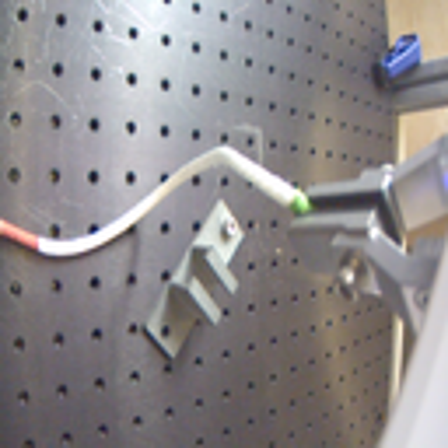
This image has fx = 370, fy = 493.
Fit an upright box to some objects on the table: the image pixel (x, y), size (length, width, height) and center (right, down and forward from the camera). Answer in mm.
- gray metal bracket: [187, 299]; [91, 31, 30]; [-13, 29, 249] mm

